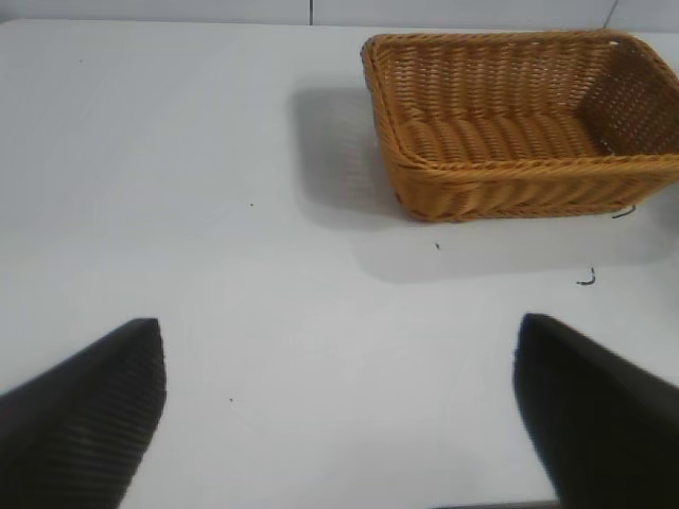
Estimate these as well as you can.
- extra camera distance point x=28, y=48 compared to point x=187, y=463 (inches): 10.2
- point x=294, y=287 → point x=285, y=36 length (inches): 14.4
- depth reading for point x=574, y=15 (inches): 27.4
